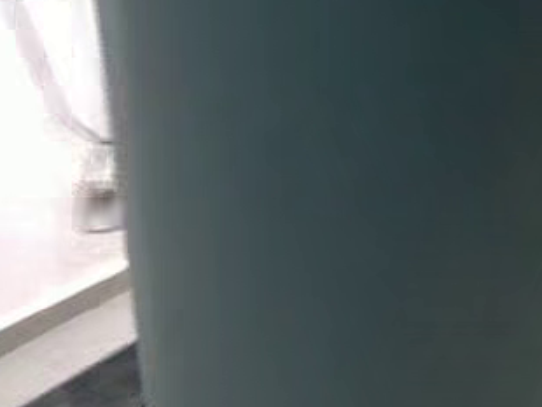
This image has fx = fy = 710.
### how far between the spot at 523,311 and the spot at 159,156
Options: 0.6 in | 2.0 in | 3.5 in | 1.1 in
1.1 in

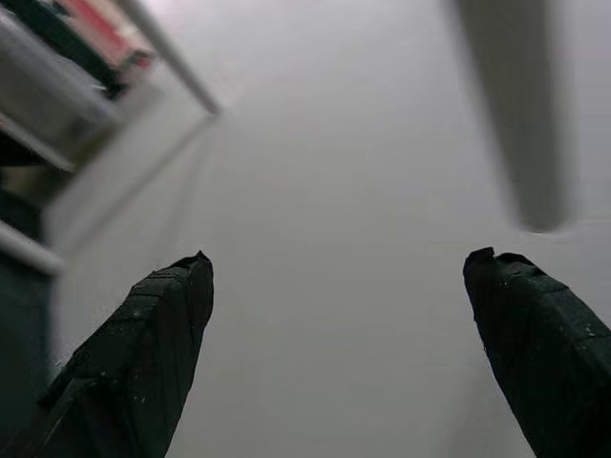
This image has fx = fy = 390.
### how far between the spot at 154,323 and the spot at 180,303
0.5 in

